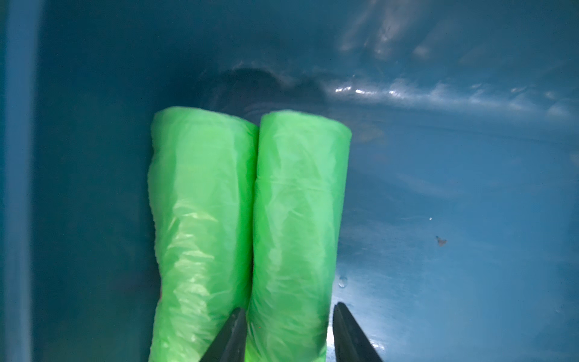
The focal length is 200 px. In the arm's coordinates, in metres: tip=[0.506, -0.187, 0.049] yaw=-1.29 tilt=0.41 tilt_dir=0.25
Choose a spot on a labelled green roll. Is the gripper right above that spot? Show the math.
Labelled green roll: pixel (304, 142)
Spot straight below the gripper: (285, 308)
Gap right in the picture ≈ 0.007 m
Gap up in the picture ≈ 0.069 m
Picture right, in the arm's axes = (cos(yaw), sin(yaw)) = (cos(-1.29), sin(-1.29)) = (0.277, -0.961)
Picture up, in the arm's axes = (-sin(yaw), cos(yaw)) = (0.961, 0.277)
Move = gap right × picture right + gap up × picture up = 0.007 × (0.277, -0.961) + 0.069 × (0.961, 0.277) = (0.068, 0.012) m
New position = tip + move = (0.506, -0.187) + (0.068, 0.012) = (0.574, -0.175) m
Distance to move = √(0.068² + 0.012²) = 0.069 m
Lined up (within 0.02 m)? 0.069 ≥ 0.02, so no
